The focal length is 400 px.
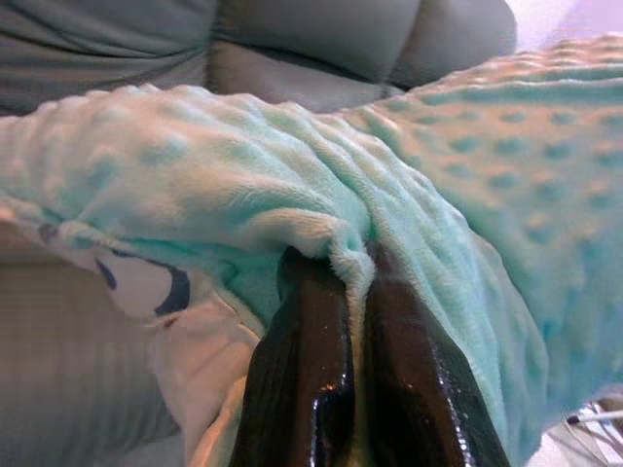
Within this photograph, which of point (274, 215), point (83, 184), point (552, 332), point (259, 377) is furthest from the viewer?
point (552, 332)

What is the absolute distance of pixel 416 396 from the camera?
57mm

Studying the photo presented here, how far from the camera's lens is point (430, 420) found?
2.16 inches

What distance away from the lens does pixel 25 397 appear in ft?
1.39

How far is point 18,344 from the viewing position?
1.443 ft

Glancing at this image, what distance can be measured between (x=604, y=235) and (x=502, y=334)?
6.1 centimetres

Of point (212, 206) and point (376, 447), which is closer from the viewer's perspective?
point (376, 447)

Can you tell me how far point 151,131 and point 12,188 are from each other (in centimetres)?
7.3

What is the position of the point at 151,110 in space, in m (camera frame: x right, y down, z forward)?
(-0.048, -0.035, 0.114)

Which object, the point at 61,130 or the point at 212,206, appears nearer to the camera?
the point at 212,206

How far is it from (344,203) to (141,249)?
2.21 inches

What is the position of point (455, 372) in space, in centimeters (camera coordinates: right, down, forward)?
(2.2, 2.2, 6.3)

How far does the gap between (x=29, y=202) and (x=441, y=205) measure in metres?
0.14

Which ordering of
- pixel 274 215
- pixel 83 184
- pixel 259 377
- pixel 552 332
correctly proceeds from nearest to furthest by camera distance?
pixel 259 377
pixel 274 215
pixel 83 184
pixel 552 332

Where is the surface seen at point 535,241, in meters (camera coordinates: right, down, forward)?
(0.079, 0.003, 0.143)

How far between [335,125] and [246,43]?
0.92m

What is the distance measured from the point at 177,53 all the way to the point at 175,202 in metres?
0.90

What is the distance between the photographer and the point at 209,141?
10.0 cm

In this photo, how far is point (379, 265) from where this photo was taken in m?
0.08

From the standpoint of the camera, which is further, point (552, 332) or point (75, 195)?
point (552, 332)

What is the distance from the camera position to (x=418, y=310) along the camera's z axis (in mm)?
70

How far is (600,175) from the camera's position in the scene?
155mm

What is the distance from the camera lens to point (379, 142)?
14.1 centimetres
